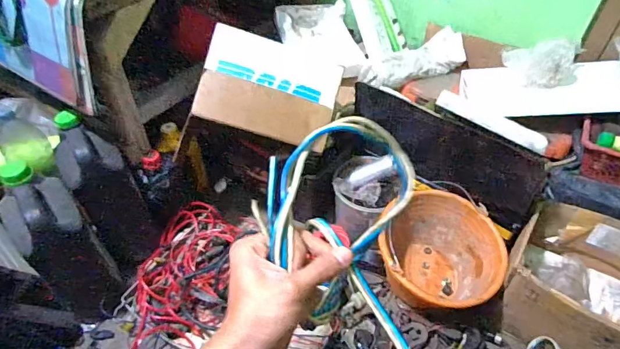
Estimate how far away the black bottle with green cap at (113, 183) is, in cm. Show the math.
Endpoints: (56, 113), (148, 256)
Actual size ≈ 36.6 cm
Apparent size = √((148 - 56)² + (256 - 113)²) = 170 px
Focal length ≈ 410 px
Distance from the camera = focal length · actual size / apparent size = 410 · 36.6 / 170 = 88.3 cm
